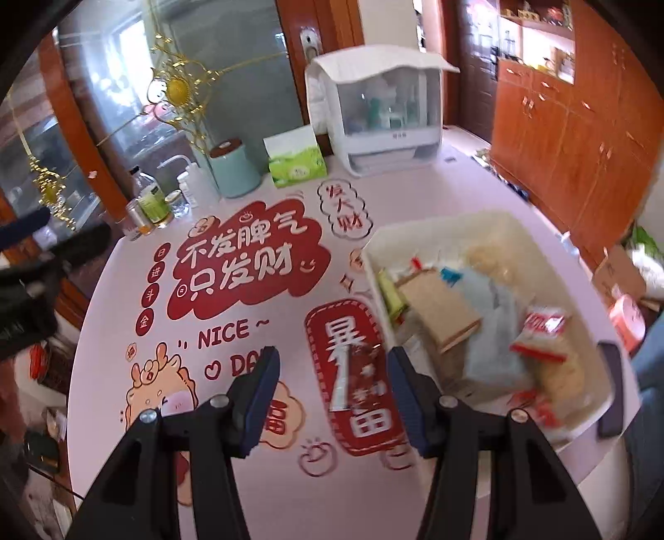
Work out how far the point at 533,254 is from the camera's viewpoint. 0.267 meters
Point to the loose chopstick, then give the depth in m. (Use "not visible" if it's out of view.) not visible
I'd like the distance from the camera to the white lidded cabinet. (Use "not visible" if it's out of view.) 0.427 meters
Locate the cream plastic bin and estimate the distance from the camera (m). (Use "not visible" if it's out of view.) 440,227, 0.316 meters
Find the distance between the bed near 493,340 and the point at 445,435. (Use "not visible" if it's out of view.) not visible
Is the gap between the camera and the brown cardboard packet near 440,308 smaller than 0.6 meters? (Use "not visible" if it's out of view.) yes
